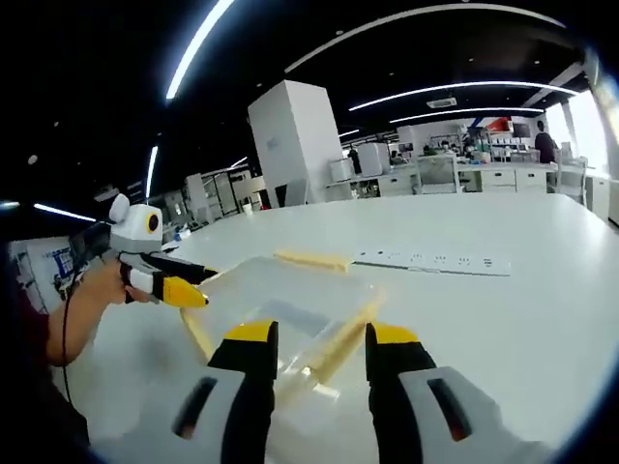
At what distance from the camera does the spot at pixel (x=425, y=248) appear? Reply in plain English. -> The z-distance from the camera to the spot at pixel (x=425, y=248) is 13.4 in.
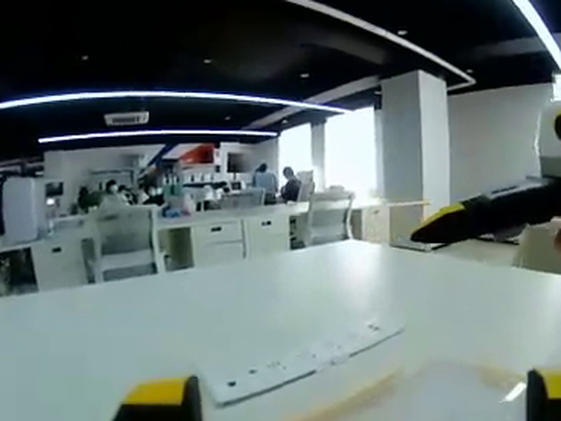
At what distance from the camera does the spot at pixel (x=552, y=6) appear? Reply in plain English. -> The z-distance from the camera to the spot at pixel (x=552, y=6) is 73.7 in.
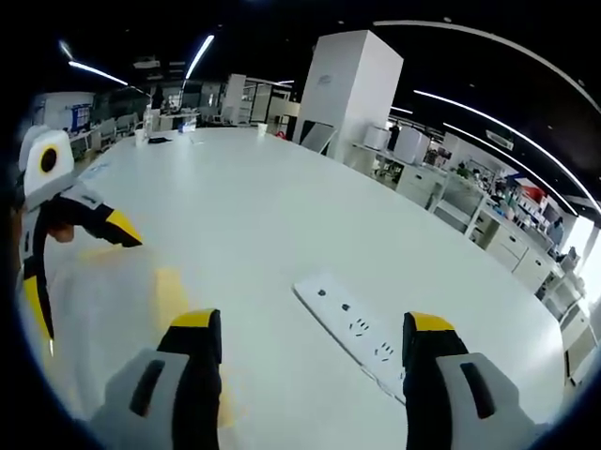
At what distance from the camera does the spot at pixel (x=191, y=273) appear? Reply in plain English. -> The z-distance from the camera to the spot at pixel (x=191, y=273) is 8.2 in.
